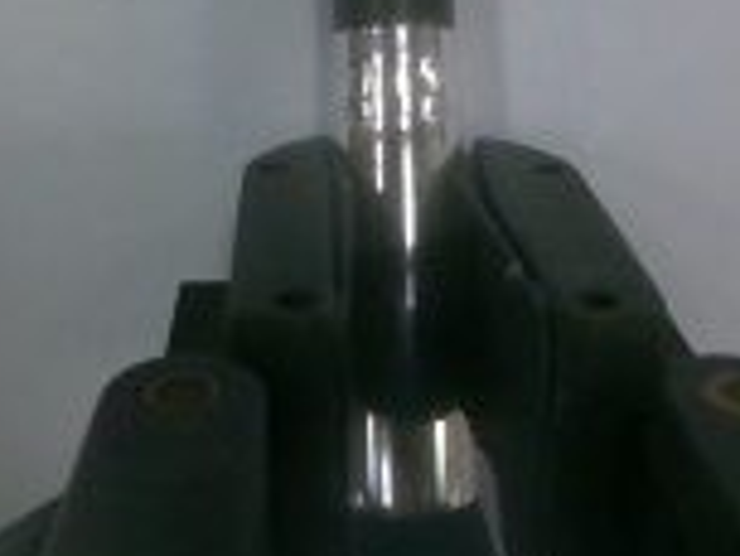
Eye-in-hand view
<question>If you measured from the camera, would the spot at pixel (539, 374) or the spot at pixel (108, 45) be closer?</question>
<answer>spot at pixel (539, 374)</answer>
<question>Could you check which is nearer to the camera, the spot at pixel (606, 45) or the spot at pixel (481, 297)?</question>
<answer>spot at pixel (481, 297)</answer>
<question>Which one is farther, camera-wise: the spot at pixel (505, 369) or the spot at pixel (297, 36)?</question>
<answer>spot at pixel (297, 36)</answer>
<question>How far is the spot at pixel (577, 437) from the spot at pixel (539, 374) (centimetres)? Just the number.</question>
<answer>0.5</answer>
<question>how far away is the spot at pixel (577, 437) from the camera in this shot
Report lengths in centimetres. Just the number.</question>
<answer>7.3</answer>
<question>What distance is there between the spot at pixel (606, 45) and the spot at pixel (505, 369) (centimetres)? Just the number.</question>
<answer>4.5</answer>
